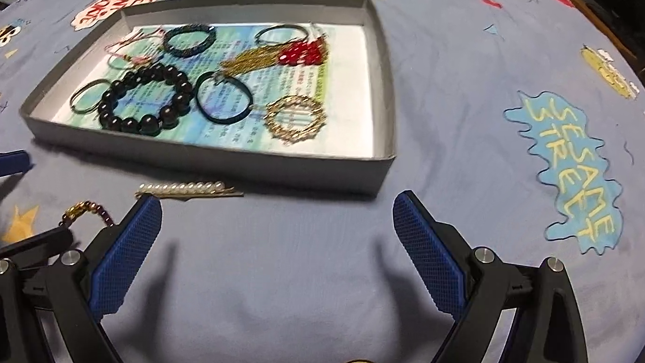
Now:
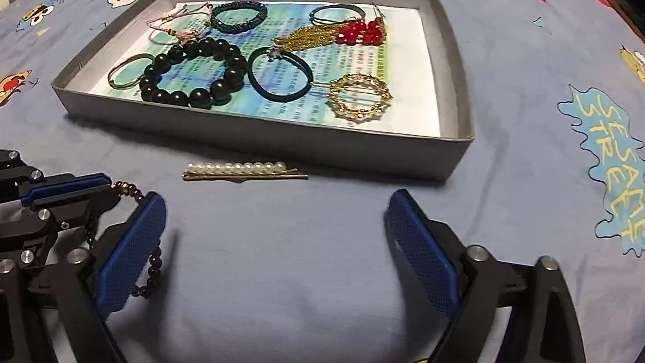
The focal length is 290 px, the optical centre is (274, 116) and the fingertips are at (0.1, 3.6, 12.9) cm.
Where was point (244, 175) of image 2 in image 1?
[187, 194]
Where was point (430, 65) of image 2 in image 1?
[369, 82]
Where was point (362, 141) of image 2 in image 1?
[290, 163]
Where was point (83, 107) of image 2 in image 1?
[47, 133]
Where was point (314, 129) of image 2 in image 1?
[247, 154]
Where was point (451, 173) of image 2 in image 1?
[380, 188]
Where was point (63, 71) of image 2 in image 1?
[29, 97]
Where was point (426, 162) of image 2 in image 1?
[353, 179]
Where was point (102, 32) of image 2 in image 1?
[64, 57]
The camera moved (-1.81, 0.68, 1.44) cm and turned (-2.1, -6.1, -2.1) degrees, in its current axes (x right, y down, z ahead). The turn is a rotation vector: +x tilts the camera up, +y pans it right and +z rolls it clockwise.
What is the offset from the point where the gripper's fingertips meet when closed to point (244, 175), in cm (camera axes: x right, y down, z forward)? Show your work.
Match in image 1: (187, 194)
Lens distortion: too large to triangulate
Depth by eye: about 14.8 cm
Right of the camera = (x - centre x) * depth / focal length = (244 - 274) * 14.8 / 290 = -1.5 cm
Down from the camera = (y - centre y) * depth / focal length = (175 - 116) * 14.8 / 290 = 3.0 cm
Offset = (right, down, depth) - fingertips = (-1.5, 3.0, 14.8) - (0.1, 3.6, 12.9) = (-1.6, -0.6, 1.9) cm
Between the fingers? no
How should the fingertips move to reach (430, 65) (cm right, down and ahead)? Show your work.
Match in image 1: (369, 82)
Lens distortion: too large to triangulate
Depth by eye: about 18.6 cm
Right of the camera: about 11.3 cm
Down from the camera: about -3.7 cm
Offset = (right, down, depth) - fingertips = (11.3, -3.7, 18.6) - (0.1, 3.6, 12.9) = (11.2, -7.3, 5.7) cm
Between the fingers? no
